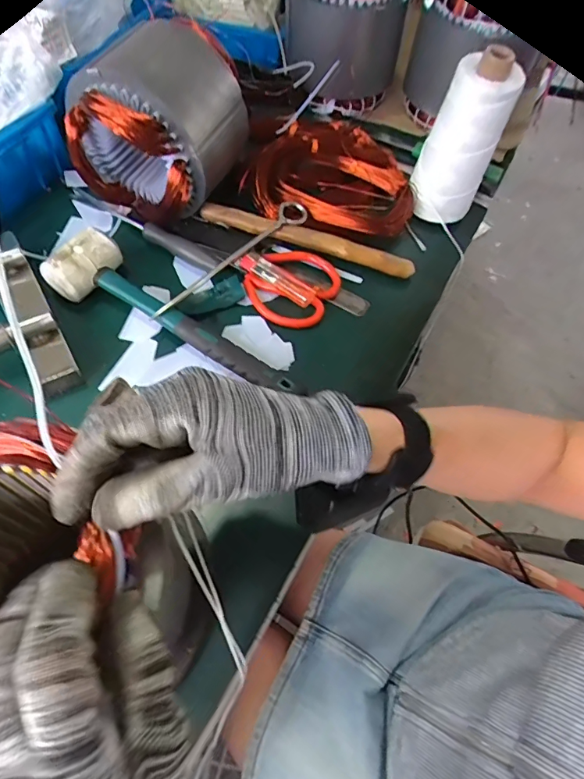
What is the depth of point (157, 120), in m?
0.409
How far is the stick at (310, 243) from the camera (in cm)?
51.1
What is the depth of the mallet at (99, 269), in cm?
44.0
